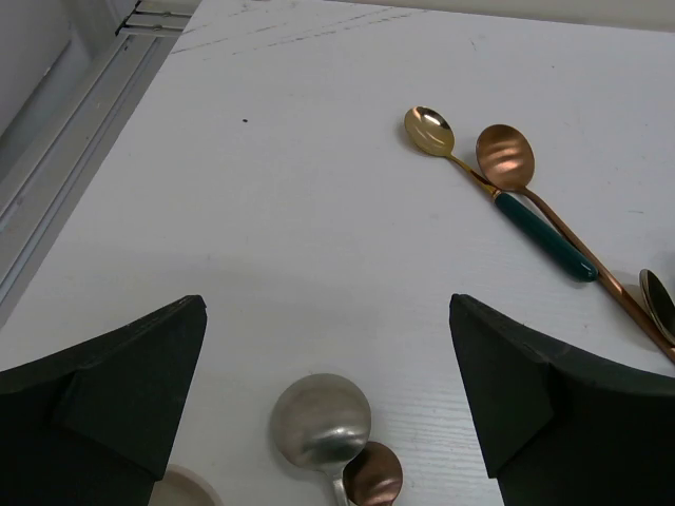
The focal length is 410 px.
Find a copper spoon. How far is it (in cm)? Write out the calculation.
Pixel: (373, 477)
Opposite edges: (344, 473), (402, 473)
Size in pixels = 402 - 344 = 58 px
True size ≈ 2.7 cm
Depth = focal length · true size / size in pixels = 410 · 2.7 / 58 = 19.1 cm
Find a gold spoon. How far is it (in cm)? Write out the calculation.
Pixel: (427, 129)
Opposite edges: (408, 111), (582, 280)
Size in pixels = √((582 - 408)² + (280 - 111)²) = 243 px
True size ≈ 17.4 cm
Depth = focal length · true size / size in pixels = 410 · 17.4 / 243 = 29.4 cm
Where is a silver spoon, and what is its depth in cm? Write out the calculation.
Pixel: (322, 411)
Opposite edges: (272, 421), (363, 448)
Size in pixels = √((363 - 272)² + (448 - 421)²) = 95 px
True size ≈ 4.7 cm
Depth = focal length · true size / size in pixels = 410 · 4.7 / 95 = 20.3 cm
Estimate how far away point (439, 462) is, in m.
0.20
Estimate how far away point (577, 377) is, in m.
0.07
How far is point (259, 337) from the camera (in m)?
0.23
